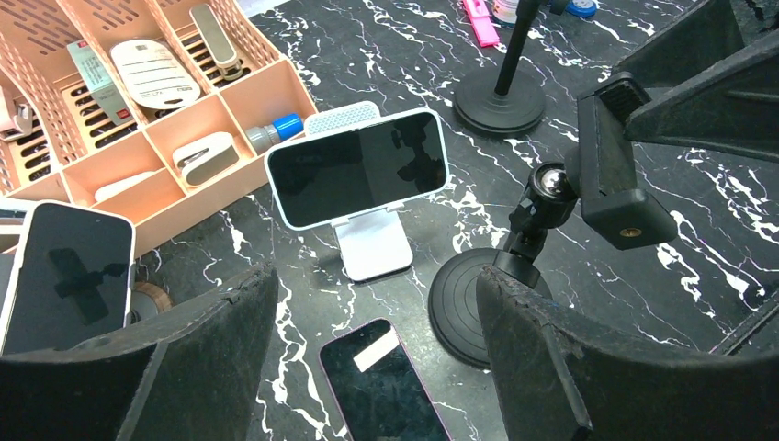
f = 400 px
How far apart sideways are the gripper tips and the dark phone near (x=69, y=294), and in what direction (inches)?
left: 9.1 in
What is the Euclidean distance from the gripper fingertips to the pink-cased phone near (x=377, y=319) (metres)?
0.225 m
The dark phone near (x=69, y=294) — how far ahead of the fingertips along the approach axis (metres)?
0.064 m
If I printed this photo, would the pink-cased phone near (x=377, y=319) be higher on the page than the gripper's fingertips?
no
